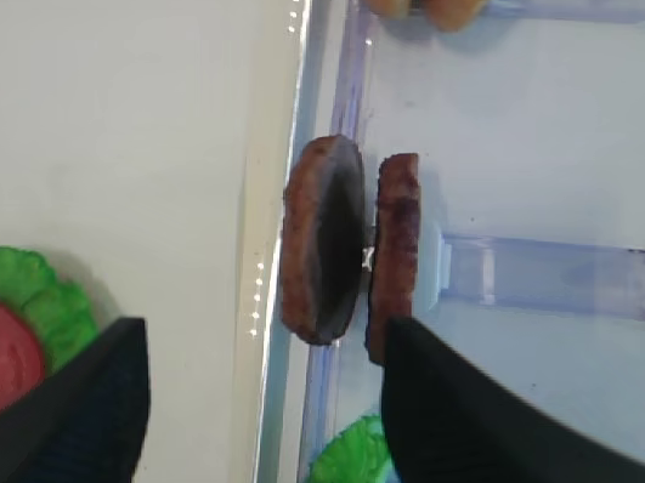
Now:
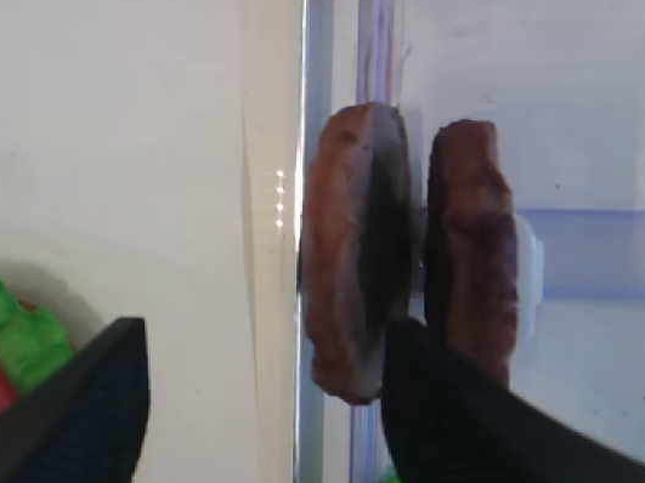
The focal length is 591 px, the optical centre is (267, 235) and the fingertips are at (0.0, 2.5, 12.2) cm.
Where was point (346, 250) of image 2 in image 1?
[312, 220]
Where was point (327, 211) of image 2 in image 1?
[301, 193]
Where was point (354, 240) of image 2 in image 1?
[317, 215]
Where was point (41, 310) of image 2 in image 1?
[73, 283]
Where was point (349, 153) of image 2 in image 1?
[319, 160]
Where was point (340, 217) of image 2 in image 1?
[309, 197]
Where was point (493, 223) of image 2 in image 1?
[406, 203]
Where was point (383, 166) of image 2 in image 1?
[342, 181]
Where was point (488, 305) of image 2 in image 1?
[399, 254]
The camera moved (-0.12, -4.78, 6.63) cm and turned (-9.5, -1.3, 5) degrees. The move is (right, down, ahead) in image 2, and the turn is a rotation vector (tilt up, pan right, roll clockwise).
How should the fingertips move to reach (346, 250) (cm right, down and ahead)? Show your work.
In image 1: (312, 220)
Lens distortion: small
Without the rotation = (312, 220) rotated by (9.5, 1.3, -5) degrees = (321, 116)
Disparity in y = 116 - 250 = -134 px
Pixels from centre = 116 - 235 = -119 px
Depth = (focal length · move down - pixels from centre · move ahead) / disparity = (591 · (-4.78) - (-119) · 6.63) / (-134) = (-2824.98 - (-788.97)) / (-134) = -2036.01 / (-134) = 15.2 cm
Right of the camera = (x - centre x) · depth / focal length = (346 - 267) · 15.2 / 591 = 2.0 cm
Down from the camera = (y - centre y) · depth / focal length = (250 - 235) · 15.2 / 591 = 0.4 cm
From the fingertips = (right, down, depth) - fingertips = (2.0, 0.4, 15.2) - (0.0, 2.5, 12.2) = (2.0, -2.1, 3.0) cm
Between the fingers? no
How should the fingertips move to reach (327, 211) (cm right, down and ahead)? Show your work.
In image 1: (301, 193)
Lens distortion: small
Without the rotation = (301, 193) rotated by (9.5, 1.3, -5) degrees = (307, 89)
Disparity in y = 89 - 211 = -122 px
Pixels from centre = 89 - 235 = -146 px
Depth = (focal length · move down - pixels from centre · move ahead) / disparity = (591 · (-4.78) - (-146) · 6.63) / (-122) = (-2824.98 - (-967.98)) / (-122) = -1857 / (-122) = 15.2 cm
Right of the camera = (x - centre x) · depth / focal length = (327 - 267) · 15.2 / 591 = 1.5 cm
Down from the camera = (y - centre y) · depth / focal length = (211 - 235) · 15.2 / 591 = -0.6 cm
From the fingertips = (right, down, depth) - fingertips = (1.5, -0.6, 15.2) - (0.0, 2.5, 12.2) = (1.5, -3.1, 3.0) cm
Between the fingers? no
